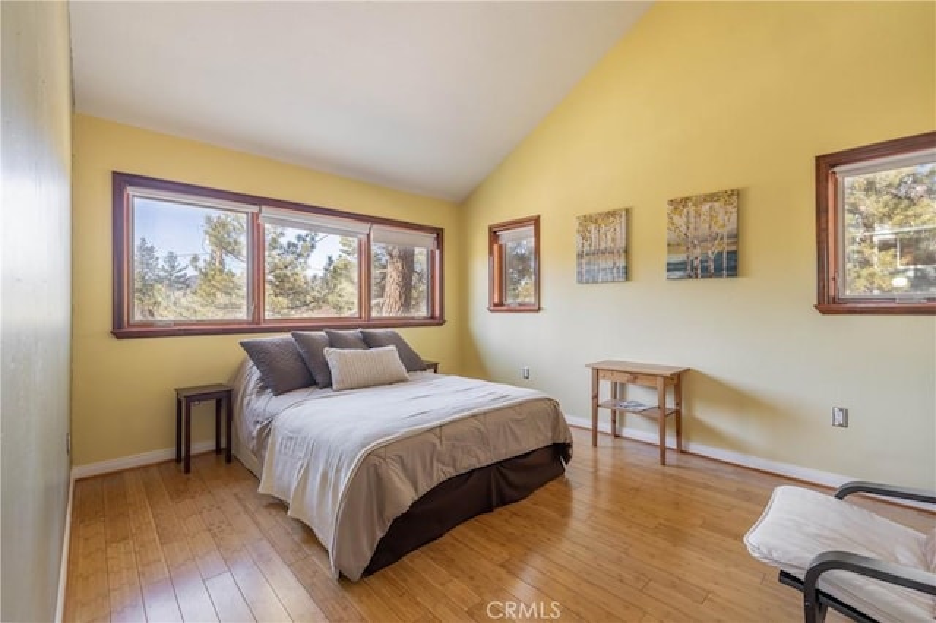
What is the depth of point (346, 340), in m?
3.455
